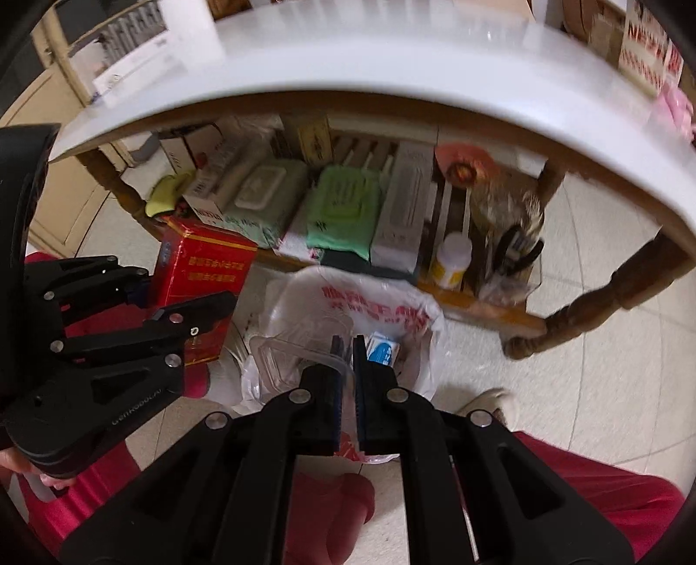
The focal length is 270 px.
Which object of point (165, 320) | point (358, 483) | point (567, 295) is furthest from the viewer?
point (567, 295)

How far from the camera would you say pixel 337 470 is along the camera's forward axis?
43.4 centimetres

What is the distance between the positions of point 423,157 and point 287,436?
471mm

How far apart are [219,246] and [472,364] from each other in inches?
21.08

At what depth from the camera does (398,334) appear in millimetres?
461

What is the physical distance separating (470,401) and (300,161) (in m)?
0.578

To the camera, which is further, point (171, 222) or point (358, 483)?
point (358, 483)

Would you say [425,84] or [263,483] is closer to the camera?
[263,483]

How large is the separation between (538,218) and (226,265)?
0.468 metres

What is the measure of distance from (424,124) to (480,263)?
349 mm

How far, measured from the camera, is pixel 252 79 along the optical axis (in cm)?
8.5

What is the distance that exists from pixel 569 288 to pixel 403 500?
0.650 m

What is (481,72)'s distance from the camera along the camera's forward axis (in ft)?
0.220

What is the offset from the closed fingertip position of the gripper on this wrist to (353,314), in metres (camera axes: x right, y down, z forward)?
(0.009, 0.026, 0.338)

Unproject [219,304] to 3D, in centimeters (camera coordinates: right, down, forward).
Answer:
(-7.0, 1.4, 13.3)

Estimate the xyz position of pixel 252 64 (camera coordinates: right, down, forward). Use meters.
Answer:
(-0.045, -0.101, 0.089)

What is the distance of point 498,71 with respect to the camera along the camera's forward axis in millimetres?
66

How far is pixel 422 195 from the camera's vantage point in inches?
15.39

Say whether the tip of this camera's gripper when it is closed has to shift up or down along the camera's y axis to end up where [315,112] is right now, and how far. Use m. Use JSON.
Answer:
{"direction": "up", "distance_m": 0.104}

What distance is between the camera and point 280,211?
42.6cm

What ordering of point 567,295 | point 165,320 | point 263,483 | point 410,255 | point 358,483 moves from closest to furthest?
point 263,483 < point 165,320 < point 410,255 < point 358,483 < point 567,295

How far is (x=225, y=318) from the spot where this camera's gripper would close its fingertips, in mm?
81

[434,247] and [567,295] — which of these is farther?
[567,295]

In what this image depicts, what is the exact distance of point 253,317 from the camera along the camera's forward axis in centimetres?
59.3

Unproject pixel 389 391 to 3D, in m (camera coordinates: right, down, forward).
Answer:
(0.013, 0.035, 0.078)

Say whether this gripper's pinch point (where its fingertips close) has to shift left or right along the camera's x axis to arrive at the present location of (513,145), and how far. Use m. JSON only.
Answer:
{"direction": "right", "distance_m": 0.059}

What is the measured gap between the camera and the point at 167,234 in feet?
0.367
